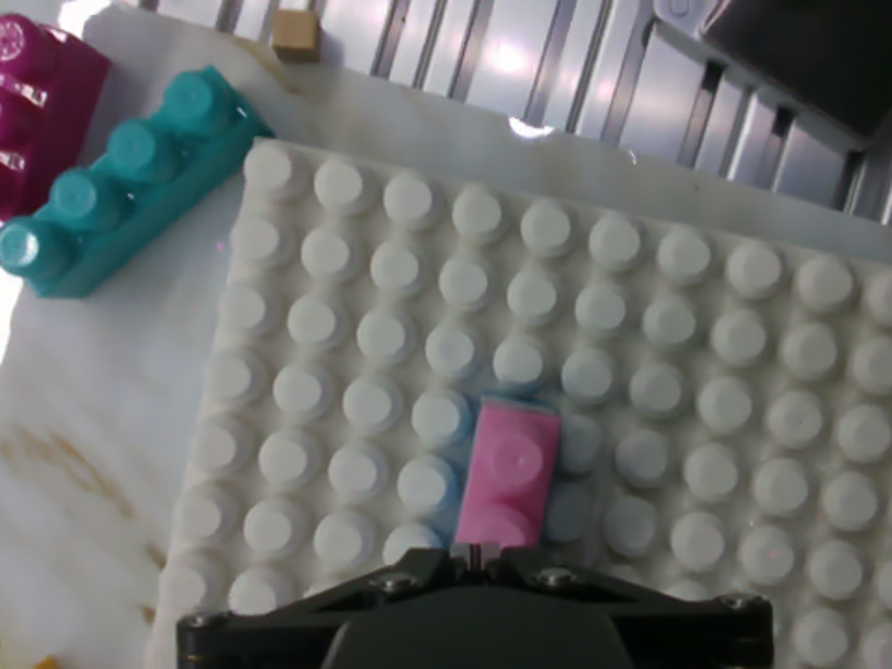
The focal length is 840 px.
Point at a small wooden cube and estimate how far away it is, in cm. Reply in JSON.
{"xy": [305, 30], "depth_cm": 40.4}
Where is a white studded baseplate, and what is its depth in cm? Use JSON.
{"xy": [796, 389], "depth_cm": 38.5}
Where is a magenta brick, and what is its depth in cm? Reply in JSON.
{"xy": [25, 112], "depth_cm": 37.4}
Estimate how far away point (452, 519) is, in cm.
38.3
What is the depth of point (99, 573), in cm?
41.4
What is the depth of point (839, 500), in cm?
38.1
